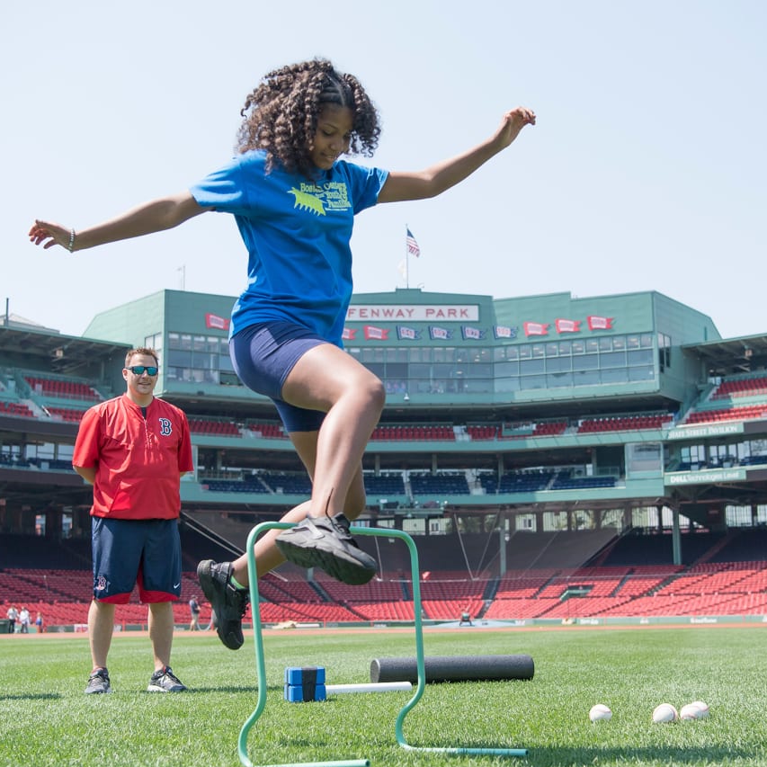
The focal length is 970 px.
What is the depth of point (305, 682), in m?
3.988
